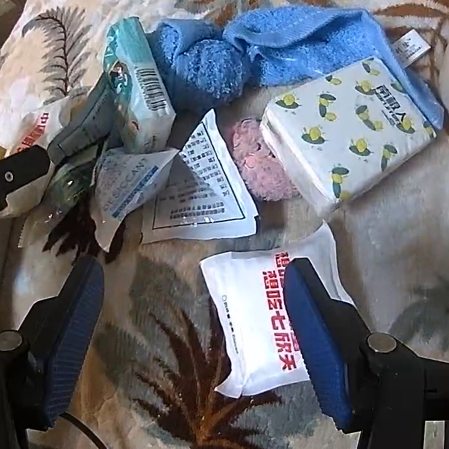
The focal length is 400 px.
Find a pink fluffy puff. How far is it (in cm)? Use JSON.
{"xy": [262, 173], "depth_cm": 19.2}
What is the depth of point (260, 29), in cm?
22.5
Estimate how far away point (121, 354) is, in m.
0.214
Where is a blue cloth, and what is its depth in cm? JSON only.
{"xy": [269, 46], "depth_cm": 22.4}
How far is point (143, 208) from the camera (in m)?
0.248
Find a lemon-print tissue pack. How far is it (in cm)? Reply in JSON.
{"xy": [341, 130], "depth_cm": 16.4}
